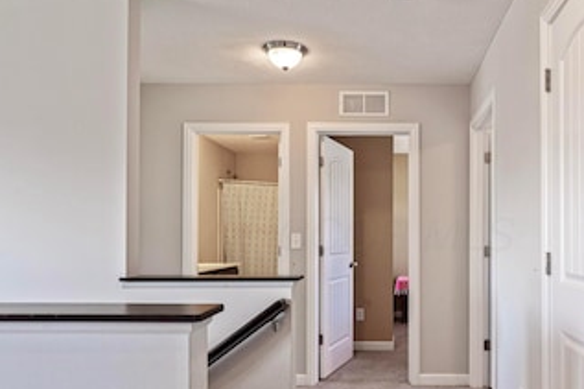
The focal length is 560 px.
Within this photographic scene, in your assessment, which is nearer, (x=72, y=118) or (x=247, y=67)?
(x=72, y=118)

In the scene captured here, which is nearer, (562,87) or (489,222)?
(562,87)

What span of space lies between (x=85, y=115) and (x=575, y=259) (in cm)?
235

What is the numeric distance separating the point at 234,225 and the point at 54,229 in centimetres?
405

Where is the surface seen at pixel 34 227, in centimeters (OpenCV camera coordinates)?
(-121, 17, 298)

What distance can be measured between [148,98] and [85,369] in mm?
3552

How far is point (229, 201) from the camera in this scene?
7009 mm

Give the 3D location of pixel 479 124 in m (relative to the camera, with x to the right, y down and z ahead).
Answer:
(1.39, -0.51, 3.97)

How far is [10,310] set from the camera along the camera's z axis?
5.22ft

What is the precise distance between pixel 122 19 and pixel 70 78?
38 centimetres

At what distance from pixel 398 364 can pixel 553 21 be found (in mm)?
3655

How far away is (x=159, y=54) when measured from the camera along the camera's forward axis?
13.2 ft

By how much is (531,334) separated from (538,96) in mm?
1048

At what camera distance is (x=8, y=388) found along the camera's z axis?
1510mm

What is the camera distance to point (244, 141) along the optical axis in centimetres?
701

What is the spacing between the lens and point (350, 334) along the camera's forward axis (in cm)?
513

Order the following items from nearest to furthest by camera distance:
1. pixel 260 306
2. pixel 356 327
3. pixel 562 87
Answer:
pixel 562 87 → pixel 260 306 → pixel 356 327

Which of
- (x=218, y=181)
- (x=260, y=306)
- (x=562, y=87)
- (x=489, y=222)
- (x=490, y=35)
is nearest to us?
(x=562, y=87)

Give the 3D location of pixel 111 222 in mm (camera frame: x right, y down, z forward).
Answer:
(-837, 143, 2906)

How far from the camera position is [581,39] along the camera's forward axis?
1.74 m

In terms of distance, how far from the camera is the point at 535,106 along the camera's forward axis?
231 centimetres

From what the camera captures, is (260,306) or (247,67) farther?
(247,67)

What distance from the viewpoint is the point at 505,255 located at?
2.92m
